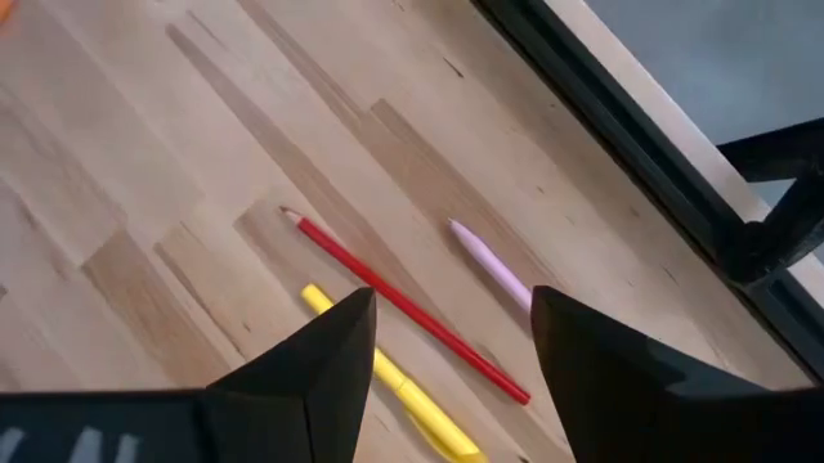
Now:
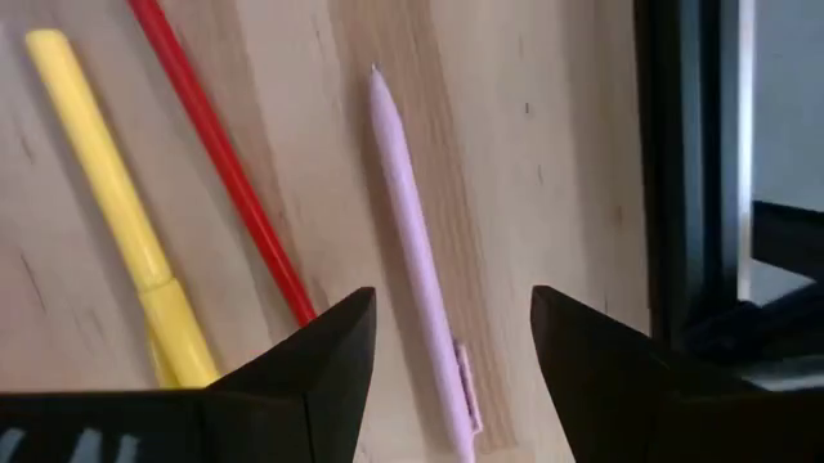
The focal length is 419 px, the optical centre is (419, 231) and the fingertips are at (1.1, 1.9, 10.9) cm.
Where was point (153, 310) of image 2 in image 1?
[404, 397]
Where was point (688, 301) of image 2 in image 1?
[710, 240]
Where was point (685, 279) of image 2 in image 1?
[698, 230]
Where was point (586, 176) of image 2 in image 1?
[598, 203]
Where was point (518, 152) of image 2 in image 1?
[549, 214]
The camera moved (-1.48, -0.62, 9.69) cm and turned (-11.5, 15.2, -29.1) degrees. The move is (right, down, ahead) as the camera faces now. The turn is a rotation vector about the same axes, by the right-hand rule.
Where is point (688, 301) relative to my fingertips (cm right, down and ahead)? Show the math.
Match in image 1: (710, 240)
Lens distortion: small
Without the rotation = (710, 240) rotated by (11.5, -15.2, 29.1) degrees = (554, 259)
Shift in x = 554 - 688 = -134 px
Pixels from centre = 554 - 419 = 135 px
Depth = (focal length * move right - pixels from centre * move ahead) / shift = (419 * (-1.48) - 135 * 9.69) / (-134) = (-620.12 - 1308.15) / (-134) = -1928.27 / (-134) = 14.4 cm
Right of the camera: about 9.4 cm
Down from the camera: about 2.4 cm
From the fingertips = (right, down, depth) - fingertips = (9.4, 2.4, 14.4) - (1.1, 1.9, 10.9) = (8.3, 0.5, 3.5) cm
Between the fingers? no
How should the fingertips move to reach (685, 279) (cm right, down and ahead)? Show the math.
Match in image 1: (698, 230)
Lens distortion: small
Without the rotation = (698, 230) rotated by (11.5, -15.2, 29.1) degrees = (551, 247)
Shift in x = 551 - 685 = -134 px
Pixels from centre = 551 - 419 = 132 px
Depth = (focal length * move right - pixels from centre * move ahead) / shift = (419 * (-1.48) - 132 * 9.69) / (-134) = (-620.12 - 1279.08) / (-134) = -1899.2 / (-134) = 14.2 cm
Right of the camera = (x - centre x) * depth / focal length = (685 - 419) * 14.2 / 419 = 9.0 cm
Down from the camera = (y - centre y) * depth / focal length = (279 - 231) * 14.2 / 419 = 1.6 cm
From the fingertips = (right, down, depth) - fingertips = (9.0, 1.6, 14.2) - (1.1, 1.9, 10.9) = (7.9, -0.3, 3.3) cm
Between the fingers? no
